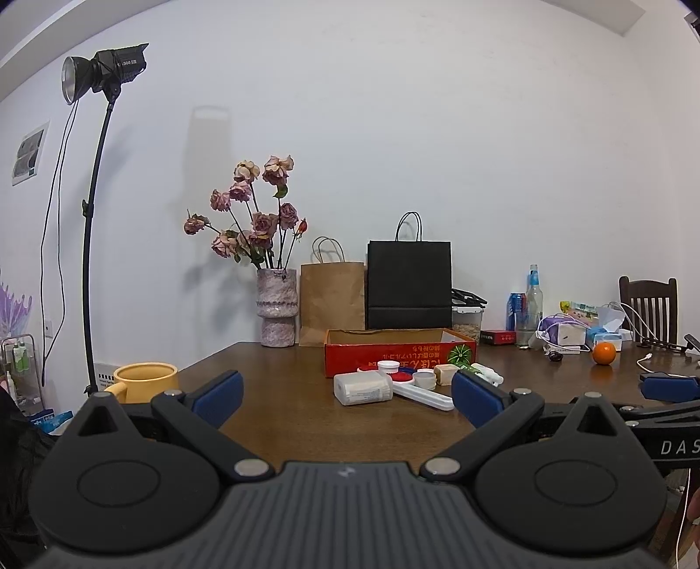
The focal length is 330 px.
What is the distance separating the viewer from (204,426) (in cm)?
7.4

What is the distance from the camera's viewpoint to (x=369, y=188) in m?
1.056

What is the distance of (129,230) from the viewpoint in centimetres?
109.0

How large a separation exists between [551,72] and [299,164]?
121.8cm

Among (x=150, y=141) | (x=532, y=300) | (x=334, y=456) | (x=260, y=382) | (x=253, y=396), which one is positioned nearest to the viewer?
(x=334, y=456)

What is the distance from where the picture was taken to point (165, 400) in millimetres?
85

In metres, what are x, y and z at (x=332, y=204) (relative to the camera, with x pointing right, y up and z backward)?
(-0.056, 0.293, -1.062)

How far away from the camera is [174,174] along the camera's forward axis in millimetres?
1079

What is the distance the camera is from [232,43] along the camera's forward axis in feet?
3.469

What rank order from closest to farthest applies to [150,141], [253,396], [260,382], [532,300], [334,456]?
1. [334,456]
2. [253,396]
3. [260,382]
4. [532,300]
5. [150,141]

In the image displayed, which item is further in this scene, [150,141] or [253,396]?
[150,141]

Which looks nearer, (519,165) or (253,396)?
(253,396)

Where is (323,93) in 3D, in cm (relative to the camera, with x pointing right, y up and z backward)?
(-9.6, 73.8, -105.3)

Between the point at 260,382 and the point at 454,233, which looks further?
the point at 454,233

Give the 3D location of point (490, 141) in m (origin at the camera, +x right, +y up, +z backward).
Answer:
(0.521, 0.557, -1.035)

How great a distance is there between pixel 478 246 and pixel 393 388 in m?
0.708

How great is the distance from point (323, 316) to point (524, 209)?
31.80 inches

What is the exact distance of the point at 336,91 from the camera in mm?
1051

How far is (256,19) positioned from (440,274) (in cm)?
137.1

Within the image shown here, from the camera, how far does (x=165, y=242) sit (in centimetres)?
108.6

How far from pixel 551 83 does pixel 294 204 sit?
49.10 inches

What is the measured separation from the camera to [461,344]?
0.657 meters

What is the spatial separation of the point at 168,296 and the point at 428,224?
3.190 ft
